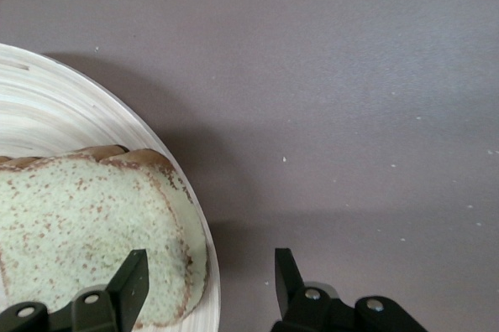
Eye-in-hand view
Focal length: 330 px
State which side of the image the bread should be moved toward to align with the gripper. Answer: right
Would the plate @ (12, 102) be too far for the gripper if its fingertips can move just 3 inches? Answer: yes
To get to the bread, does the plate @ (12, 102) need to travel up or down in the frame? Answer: down
